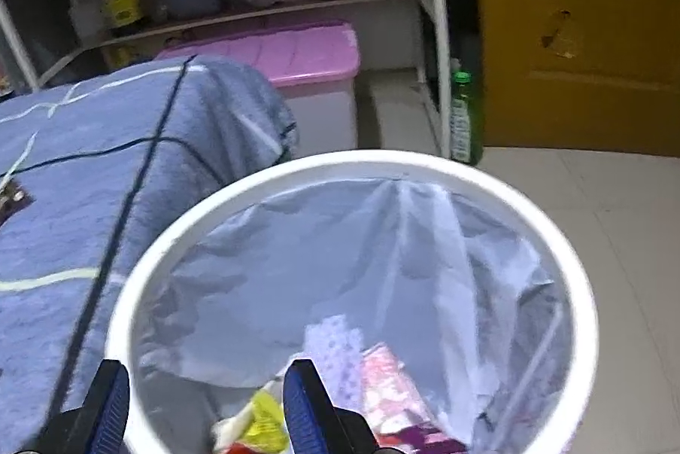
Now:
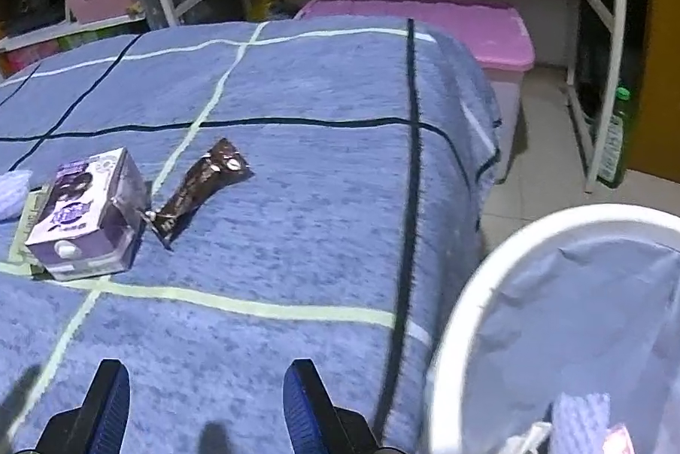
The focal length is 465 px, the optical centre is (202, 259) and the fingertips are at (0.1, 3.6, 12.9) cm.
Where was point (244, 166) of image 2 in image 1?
[25, 195]
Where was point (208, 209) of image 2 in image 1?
[2, 229]
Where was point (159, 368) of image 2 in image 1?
out of view
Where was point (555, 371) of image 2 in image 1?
[305, 310]
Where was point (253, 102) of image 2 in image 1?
[49, 150]
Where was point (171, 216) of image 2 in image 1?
out of view
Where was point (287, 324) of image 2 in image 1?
[33, 290]
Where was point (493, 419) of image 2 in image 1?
[241, 354]
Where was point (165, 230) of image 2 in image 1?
out of view
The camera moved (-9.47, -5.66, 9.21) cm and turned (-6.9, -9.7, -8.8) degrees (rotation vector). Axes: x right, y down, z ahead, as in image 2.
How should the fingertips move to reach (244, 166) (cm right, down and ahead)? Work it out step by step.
Match in image 1: (25, 195)
Lens distortion: too large to triangulate
Depth ≈ 27.4 cm
Right of the camera = (x − centre x) × depth ÷ focal length = (244 − 202) × 27.4 ÷ 465 = 2.5 cm
Down from the camera = (y − centre y) × depth ÷ focal length = (166 − 259) × 27.4 ÷ 465 = -5.5 cm
From the fingertips = (right, down, depth) − fingertips = (2.5, -5.5, 27.4) − (0.1, 3.6, 12.9) = (2.4, -9.1, 14.5) cm
Is that point where the fingertips would close? no
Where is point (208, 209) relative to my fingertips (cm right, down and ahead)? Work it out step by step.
Match in image 1: (2, 229)
Lens distortion: too large to triangulate
Depth ≈ 26.7 cm
Right of the camera = (x − centre x) × depth ÷ focal length = (208 − 202) × 26.7 ÷ 465 = 0.3 cm
Down from the camera = (y − centre y) × depth ÷ focal length = (209 − 259) × 26.7 ÷ 465 = -2.9 cm
From the fingertips = (right, down, depth) − fingertips = (0.3, -2.9, 26.7) − (0.1, 3.6, 12.9) = (0.2, -6.5, 13.8) cm
Is that point where the fingertips would close? no
